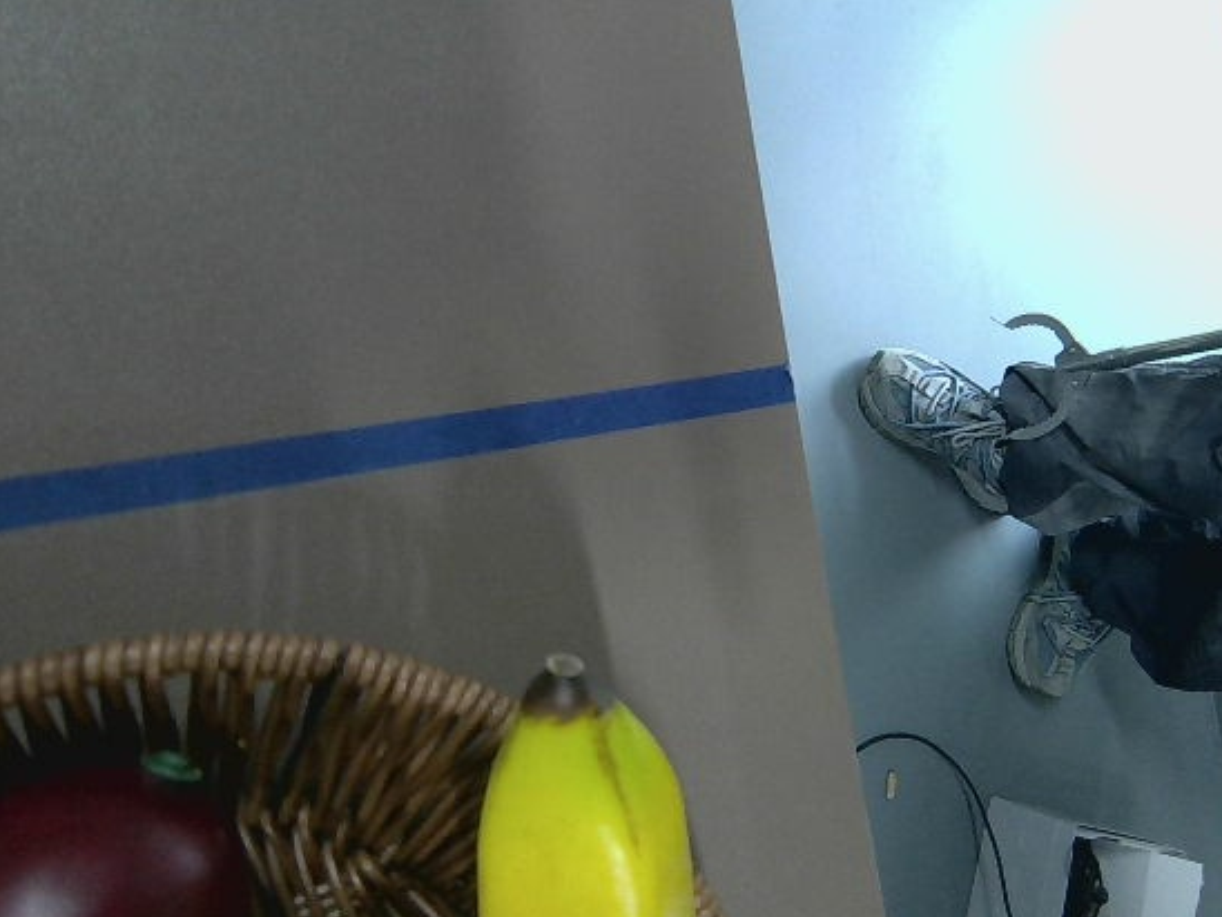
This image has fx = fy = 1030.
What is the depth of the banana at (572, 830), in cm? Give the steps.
Actual size ≈ 3.6 cm
Endpoints: (477, 841), (686, 819)
Size in pixels = sqrt((686 - 477)^2 + (841 - 819)^2) = 210 px
Distance from the camera = focal length * actual size / size in pixels = 1030 * 3.6 / 210 = 17.7 cm
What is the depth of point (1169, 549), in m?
1.165
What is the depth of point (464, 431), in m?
0.240
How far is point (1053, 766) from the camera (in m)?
1.305
